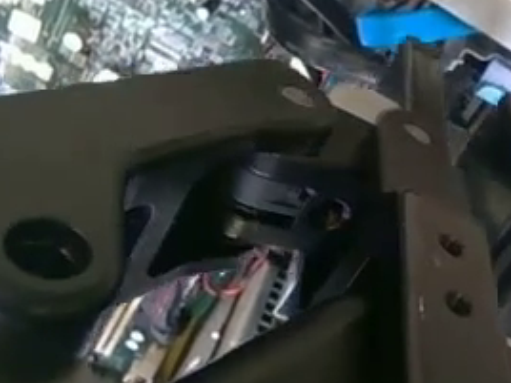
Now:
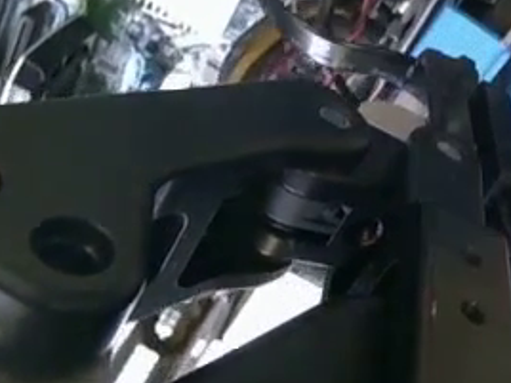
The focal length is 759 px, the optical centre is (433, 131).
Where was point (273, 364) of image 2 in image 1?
on the gripper
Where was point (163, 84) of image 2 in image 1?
hidden
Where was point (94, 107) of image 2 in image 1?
on the gripper
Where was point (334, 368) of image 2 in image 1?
on the gripper
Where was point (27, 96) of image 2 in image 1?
out of view
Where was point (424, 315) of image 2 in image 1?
on the gripper
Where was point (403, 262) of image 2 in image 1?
on the gripper
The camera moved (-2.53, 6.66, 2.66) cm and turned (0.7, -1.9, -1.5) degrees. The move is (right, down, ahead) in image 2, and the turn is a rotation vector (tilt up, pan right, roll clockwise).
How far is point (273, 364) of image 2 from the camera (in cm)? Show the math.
Same point in image 1: it moves with the camera, so can't triangulate
Estimated depth: about 7.5 cm
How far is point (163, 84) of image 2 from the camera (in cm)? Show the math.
Same point in image 1: hidden, so can't triangulate
Estimated depth: about 37.8 cm
